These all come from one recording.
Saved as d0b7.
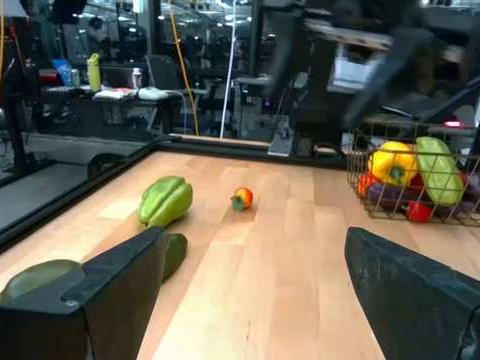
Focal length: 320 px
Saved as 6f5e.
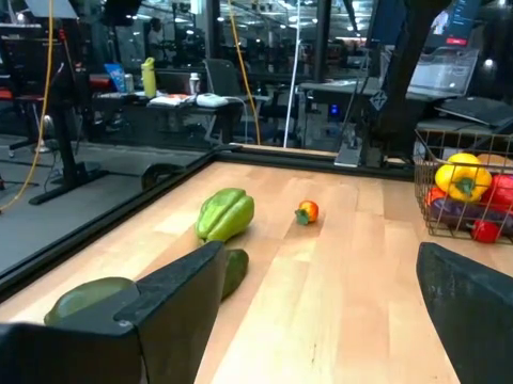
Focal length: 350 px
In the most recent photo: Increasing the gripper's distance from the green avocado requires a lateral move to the right.
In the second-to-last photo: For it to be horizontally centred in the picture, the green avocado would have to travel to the right.
